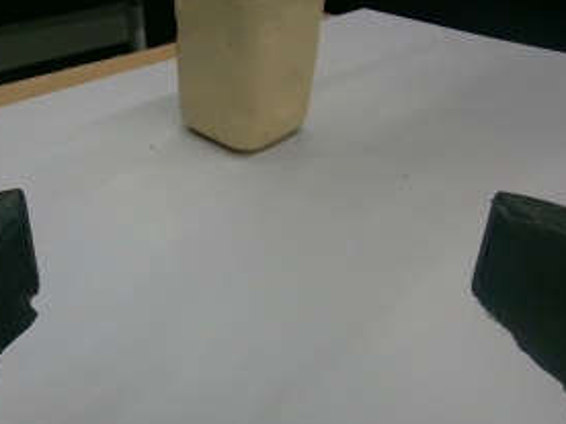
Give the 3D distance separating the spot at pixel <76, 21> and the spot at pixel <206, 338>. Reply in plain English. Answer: The distance separating the spot at pixel <76, 21> and the spot at pixel <206, 338> is roughly 174.4 cm.
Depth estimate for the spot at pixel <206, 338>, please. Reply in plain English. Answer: The spot at pixel <206, 338> sits 20.1 cm from the camera.
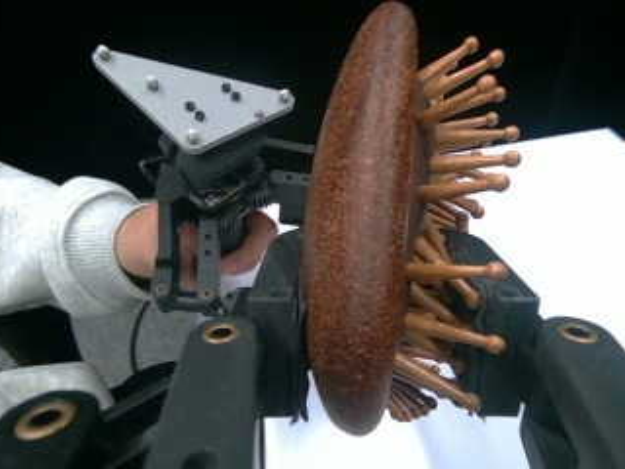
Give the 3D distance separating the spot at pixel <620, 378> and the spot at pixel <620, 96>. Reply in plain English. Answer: The distance separating the spot at pixel <620, 378> and the spot at pixel <620, 96> is roughly 144.7 cm.
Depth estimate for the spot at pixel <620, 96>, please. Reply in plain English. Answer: The spot at pixel <620, 96> sits 115.9 cm from the camera.
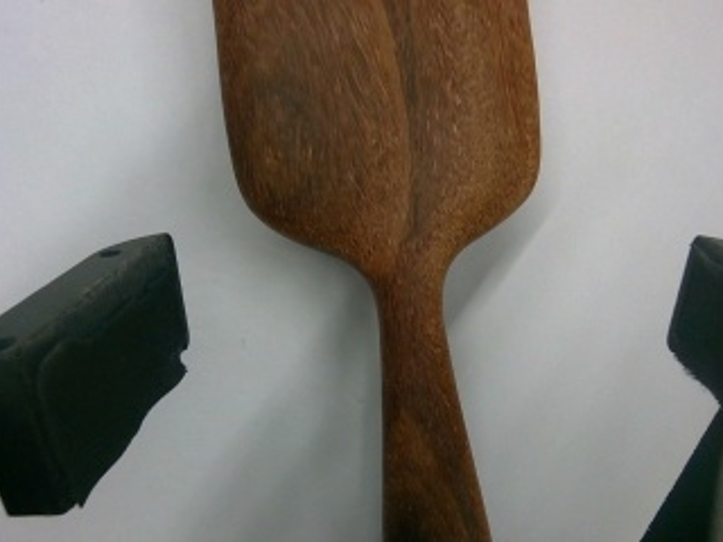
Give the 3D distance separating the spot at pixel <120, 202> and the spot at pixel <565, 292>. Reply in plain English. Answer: The distance separating the spot at pixel <120, 202> and the spot at pixel <565, 292> is roughly 14.5 cm.
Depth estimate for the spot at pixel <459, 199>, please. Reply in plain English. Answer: The spot at pixel <459, 199> sits 12.2 cm from the camera.
